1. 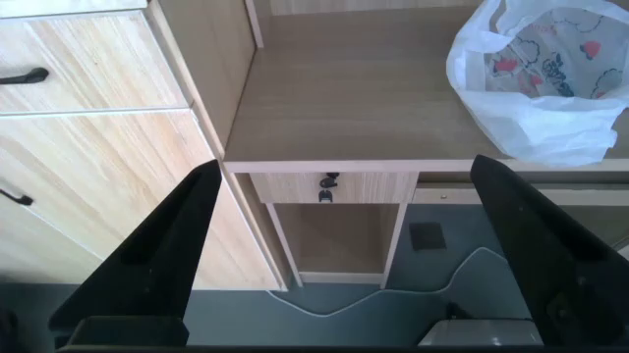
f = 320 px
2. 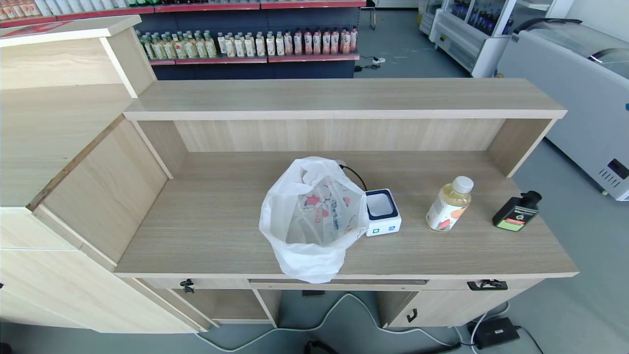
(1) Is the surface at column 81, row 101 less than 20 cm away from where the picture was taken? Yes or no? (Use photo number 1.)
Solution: no
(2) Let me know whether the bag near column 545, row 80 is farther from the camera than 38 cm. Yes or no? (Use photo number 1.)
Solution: yes
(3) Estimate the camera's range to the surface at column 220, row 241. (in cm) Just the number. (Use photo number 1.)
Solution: 71.2
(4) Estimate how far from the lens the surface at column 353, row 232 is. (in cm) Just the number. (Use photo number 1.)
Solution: 101.5
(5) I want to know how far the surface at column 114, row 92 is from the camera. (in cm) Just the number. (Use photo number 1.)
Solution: 41.0
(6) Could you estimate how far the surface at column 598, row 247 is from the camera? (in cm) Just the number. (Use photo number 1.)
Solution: 8.3
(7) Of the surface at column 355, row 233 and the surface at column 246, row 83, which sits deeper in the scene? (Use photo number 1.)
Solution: surface at column 355, row 233
